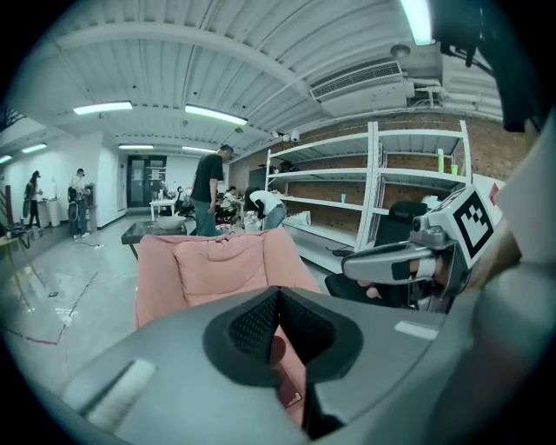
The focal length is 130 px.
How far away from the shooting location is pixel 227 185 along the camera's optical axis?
6.13 m

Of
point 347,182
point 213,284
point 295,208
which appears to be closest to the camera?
point 213,284

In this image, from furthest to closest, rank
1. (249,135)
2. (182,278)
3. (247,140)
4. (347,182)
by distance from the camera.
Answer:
(247,140)
(249,135)
(347,182)
(182,278)

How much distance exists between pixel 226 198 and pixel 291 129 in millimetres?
2503

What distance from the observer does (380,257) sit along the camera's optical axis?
12.0cm

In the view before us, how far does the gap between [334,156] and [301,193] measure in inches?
40.65

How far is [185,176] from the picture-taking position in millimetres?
4600

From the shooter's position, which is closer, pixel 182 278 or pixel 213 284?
pixel 182 278

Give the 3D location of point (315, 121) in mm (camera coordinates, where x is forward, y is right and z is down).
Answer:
(2259, 792, -2103)

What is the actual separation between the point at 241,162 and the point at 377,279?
584.2 cm

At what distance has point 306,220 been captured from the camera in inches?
81.35

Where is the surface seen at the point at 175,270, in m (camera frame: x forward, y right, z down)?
(0.379, -0.355, 0.168)

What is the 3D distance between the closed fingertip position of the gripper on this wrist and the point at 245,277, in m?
0.47

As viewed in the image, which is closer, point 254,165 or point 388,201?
point 388,201

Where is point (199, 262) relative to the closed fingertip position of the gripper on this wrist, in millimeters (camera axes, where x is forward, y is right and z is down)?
(319, -292, 93)

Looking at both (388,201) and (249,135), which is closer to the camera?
(388,201)

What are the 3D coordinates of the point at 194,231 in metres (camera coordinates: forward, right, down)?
(2.666, -1.867, 0.195)

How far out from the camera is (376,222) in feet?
4.74

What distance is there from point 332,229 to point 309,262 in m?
0.65

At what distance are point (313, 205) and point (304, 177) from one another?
0.59m

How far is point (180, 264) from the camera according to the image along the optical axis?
39.9 cm

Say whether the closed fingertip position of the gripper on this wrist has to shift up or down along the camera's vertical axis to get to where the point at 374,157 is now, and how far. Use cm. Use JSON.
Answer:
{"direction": "up", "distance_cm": 76.4}

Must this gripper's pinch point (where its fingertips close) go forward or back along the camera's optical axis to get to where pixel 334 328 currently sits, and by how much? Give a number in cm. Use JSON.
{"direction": "back", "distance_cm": 6.1}

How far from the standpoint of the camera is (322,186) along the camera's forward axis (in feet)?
7.89

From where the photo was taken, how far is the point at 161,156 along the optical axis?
152.70 inches

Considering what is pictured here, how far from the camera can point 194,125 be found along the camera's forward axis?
284.8 centimetres

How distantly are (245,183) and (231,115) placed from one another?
2901mm
